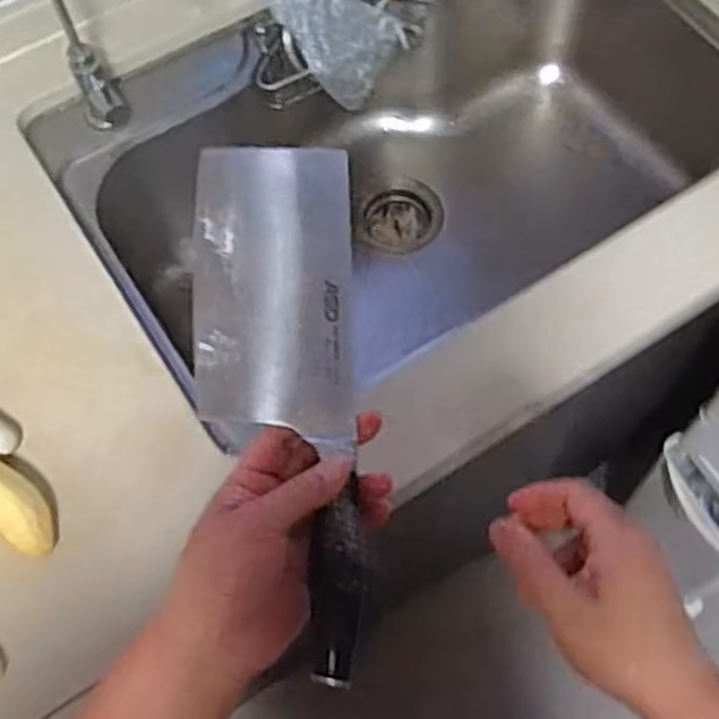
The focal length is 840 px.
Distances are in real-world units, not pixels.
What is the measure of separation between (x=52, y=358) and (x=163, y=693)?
40.4 centimetres

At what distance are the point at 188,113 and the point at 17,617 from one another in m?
0.514

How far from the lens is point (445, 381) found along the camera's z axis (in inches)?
26.91

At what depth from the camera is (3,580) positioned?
63.4 centimetres

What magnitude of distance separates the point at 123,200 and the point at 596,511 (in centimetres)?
59.8

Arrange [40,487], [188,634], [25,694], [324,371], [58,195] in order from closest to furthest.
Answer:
[188,634] < [324,371] < [25,694] < [40,487] < [58,195]

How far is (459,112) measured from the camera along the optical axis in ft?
3.564

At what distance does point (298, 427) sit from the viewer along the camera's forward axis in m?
0.459

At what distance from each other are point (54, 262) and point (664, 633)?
58.7 cm

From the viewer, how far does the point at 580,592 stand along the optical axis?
1.330 feet

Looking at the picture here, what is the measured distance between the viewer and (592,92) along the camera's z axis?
1.051m

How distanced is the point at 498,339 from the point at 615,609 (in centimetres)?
33.2

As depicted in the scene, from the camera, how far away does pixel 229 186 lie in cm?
48.8

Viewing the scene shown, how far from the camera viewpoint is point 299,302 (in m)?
0.469

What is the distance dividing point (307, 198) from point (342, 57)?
477 millimetres

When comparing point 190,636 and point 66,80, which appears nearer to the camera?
point 190,636

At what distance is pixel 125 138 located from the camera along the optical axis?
858 millimetres

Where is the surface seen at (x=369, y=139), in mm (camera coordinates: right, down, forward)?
(15, -272, 1055)

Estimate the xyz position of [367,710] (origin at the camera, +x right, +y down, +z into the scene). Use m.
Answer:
(0.013, 0.520, 1.221)

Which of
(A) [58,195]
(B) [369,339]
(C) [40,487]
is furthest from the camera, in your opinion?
(B) [369,339]

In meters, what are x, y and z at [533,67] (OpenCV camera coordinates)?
(0.221, -0.367, 1.061)

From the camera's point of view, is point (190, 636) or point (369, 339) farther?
point (369, 339)
